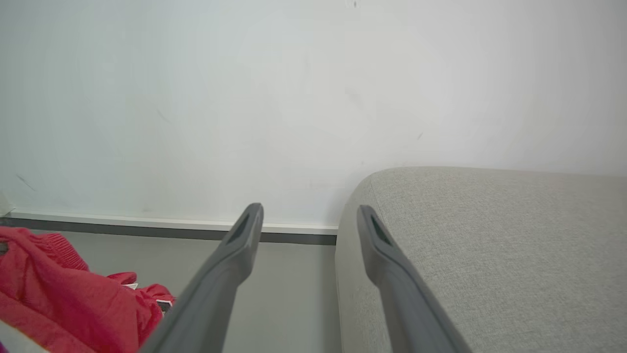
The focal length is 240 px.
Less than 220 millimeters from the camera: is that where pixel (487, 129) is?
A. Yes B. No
B
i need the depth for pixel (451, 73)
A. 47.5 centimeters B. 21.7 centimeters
A
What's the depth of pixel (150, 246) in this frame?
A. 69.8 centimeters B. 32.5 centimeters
A
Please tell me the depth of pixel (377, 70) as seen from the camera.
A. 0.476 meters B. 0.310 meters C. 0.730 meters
A
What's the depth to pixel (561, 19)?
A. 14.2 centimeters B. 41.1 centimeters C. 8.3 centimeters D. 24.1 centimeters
B
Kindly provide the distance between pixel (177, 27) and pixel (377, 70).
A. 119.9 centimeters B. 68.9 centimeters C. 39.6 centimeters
C
